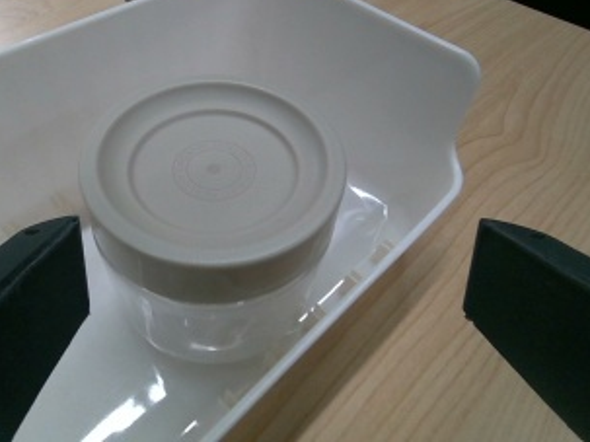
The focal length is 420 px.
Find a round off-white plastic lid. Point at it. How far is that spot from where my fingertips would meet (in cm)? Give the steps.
Where the fingertips would meet: pixel (275, 236), depth ~ 11.4 cm
Round off-white plastic lid: pixel (213, 178), depth ~ 12.6 cm
Ahead = object depth - fingertip depth = 12.6 - 11.4 = 1.2 cm
Right of the fingertips ~ -1.7 cm
Down from the fingertips ~ -1.7 cm
Distance = sqrt(ahead**2 + right**2 + down**2) = sqrt(1.2**2 + (-1.7)**2 + (-1.7)**2) = 2.7 cm
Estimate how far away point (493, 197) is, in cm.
24.1
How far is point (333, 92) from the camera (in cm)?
22.1
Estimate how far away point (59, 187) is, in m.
0.200
